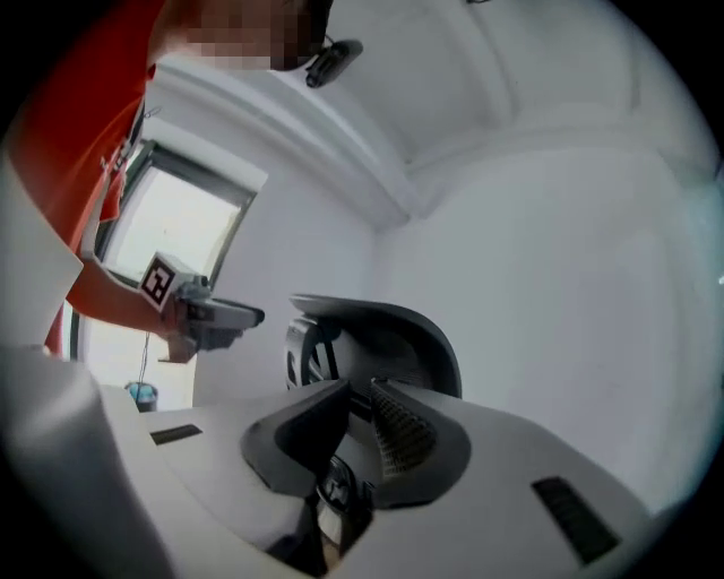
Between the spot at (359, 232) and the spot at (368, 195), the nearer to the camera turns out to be the spot at (368, 195).
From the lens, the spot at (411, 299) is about 1.23 m away.
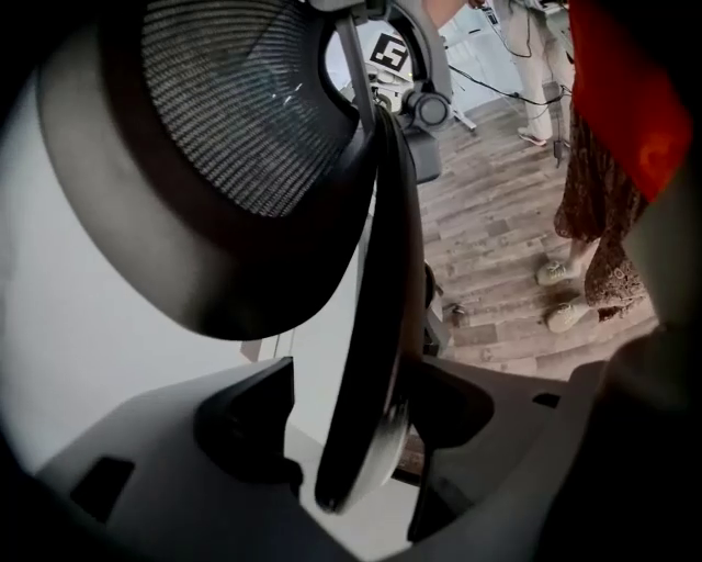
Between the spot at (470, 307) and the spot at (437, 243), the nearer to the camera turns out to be the spot at (470, 307).
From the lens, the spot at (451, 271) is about 0.96 m away.
